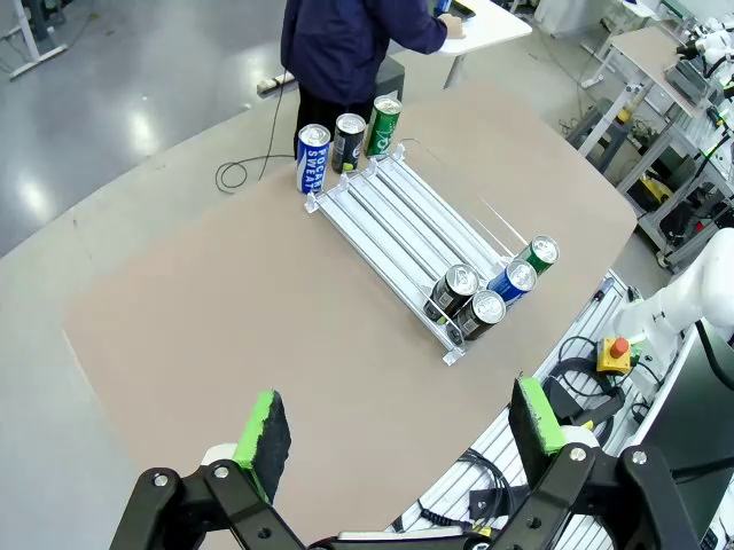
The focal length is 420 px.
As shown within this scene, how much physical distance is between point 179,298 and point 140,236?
1.212 metres

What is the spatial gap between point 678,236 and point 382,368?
2309 millimetres

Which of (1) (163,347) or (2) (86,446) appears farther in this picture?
(2) (86,446)

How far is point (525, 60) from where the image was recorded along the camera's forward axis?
2.887m

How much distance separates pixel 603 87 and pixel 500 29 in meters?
2.584

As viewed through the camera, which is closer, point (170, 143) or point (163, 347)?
point (163, 347)

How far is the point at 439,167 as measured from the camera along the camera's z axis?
0.846 metres

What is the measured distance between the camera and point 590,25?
11.545 ft

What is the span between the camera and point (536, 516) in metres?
0.083

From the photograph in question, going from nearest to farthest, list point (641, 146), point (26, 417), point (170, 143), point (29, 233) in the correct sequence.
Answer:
1. point (26, 417)
2. point (29, 233)
3. point (170, 143)
4. point (641, 146)

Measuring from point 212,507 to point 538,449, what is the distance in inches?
3.95

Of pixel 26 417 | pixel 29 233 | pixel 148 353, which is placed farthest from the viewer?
pixel 29 233

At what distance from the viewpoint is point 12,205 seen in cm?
153.8

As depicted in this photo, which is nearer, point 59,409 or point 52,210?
point 59,409

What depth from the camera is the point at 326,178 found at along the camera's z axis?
0.779m

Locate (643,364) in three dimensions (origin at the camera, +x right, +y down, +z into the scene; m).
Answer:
(0.683, 0.209, 0.850)

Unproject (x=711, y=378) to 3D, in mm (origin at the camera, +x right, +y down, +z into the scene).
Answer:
(957, 273, 842)

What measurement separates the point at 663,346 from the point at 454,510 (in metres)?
0.617

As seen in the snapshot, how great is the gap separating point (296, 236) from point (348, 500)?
0.440 metres

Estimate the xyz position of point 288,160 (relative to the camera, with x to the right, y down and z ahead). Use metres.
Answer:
(-0.374, -0.572, 1.915)

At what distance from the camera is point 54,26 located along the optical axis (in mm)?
2159

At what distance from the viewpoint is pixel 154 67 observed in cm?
209.4

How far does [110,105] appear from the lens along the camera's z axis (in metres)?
1.907
